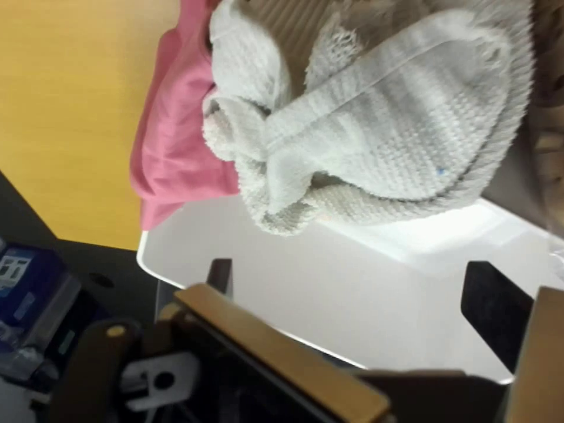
> Checking: how far is the pink shirt near (178, 129) from my camera right now? Answer in a sentence.
The distance between the lens and the pink shirt near (178, 129) is 28.4cm.
> Compare point (127, 247) with point (472, 46): which one is closer to the camera? Answer in a sentence.
From the camera's viewpoint, the closer of point (127, 247) and point (472, 46) is point (472, 46).
> whether point (49, 284) is farther from the viewer than point (30, 34)
Yes
